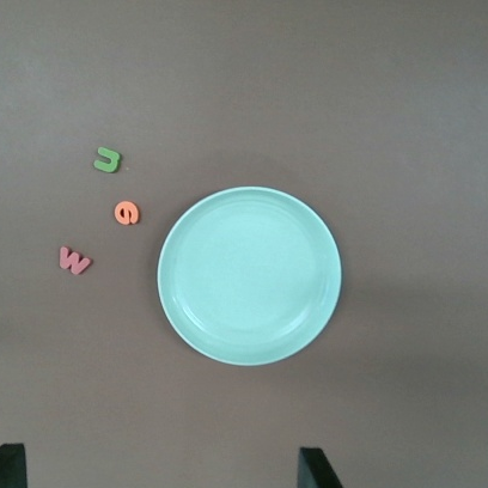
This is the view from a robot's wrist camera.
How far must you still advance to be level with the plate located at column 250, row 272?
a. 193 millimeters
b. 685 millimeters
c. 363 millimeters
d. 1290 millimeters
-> c
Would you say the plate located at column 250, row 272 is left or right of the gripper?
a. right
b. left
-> a
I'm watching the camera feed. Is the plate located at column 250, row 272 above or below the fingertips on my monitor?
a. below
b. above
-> b
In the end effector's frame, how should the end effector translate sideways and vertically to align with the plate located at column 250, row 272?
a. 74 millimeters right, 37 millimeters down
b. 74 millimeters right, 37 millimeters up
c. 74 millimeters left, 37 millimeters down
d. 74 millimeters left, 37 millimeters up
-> b
